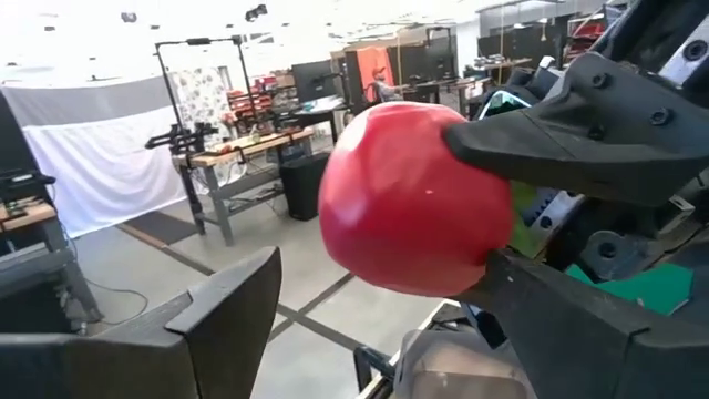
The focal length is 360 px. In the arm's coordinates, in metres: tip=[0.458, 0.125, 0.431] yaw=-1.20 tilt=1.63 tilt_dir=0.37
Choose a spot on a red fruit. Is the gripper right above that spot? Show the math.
Red fruit: pixel (417, 208)
Where the gripper would land: (389, 265)
Gap right in the image ≈ 0.010 m
Gap up in the image ≈ -0.006 m (as if seen from straight overhead; perspective puts the point's pixel above the landing spot)
Image right, in the arm's axes = (cos(yaw), sin(yaw)) = (cos(-1.20), sin(-1.20)) = (0.362, -0.932)
Image up, in the arm's axes = (-sin(yaw), cos(yaw)) = (0.932, 0.362)
Move = gap right × image right + gap up × image up = 0.010 × (0.362, -0.932) + (-0.006) × (0.932, 0.362) = (-0.002, -0.011) m
Target = tip + move = (0.458, 0.125) + (-0.002, -0.011) = (0.456, 0.114) m
Length of the move = √((-0.002)² + (-0.011)²) = 0.011 m
Lined up (within 0.02 m)? 0.011 < 0.02, so yes
